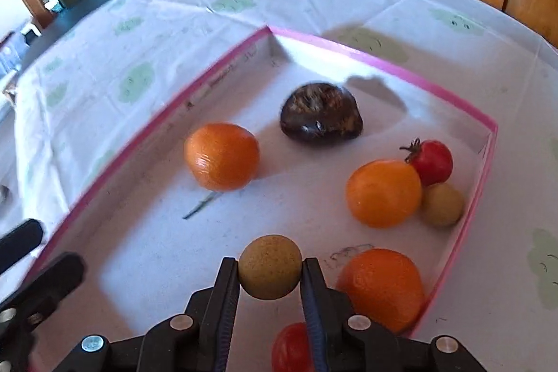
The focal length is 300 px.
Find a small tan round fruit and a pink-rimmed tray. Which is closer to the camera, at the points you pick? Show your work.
Small tan round fruit: pixel (269, 266), depth ≈ 10.9 cm
Pink-rimmed tray: pixel (223, 71), depth ≈ 20.3 cm
Depths: 10.9 < 20.3
Answer: small tan round fruit
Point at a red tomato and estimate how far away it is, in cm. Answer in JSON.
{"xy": [292, 354], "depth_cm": 11.0}
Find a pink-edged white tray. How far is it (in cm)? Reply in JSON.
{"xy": [475, 184], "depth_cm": 13.5}
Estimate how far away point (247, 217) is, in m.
0.168
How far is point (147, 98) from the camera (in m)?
0.247
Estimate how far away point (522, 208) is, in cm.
14.0
